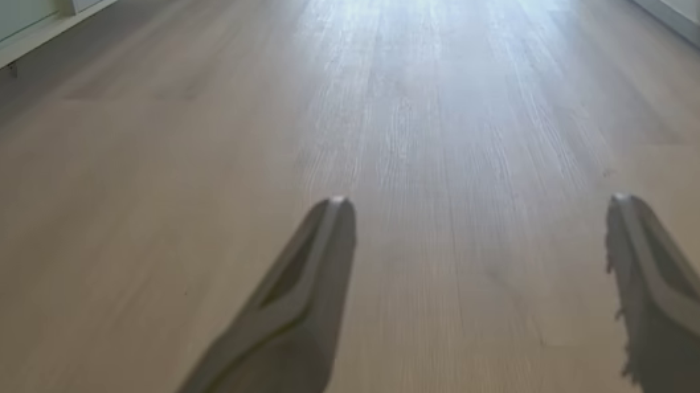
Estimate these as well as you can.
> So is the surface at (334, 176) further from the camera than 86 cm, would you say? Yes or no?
yes
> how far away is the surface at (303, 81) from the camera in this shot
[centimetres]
approximately 180.6 cm
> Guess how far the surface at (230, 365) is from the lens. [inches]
approximately 3.0 in
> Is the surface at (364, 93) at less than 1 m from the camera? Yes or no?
no
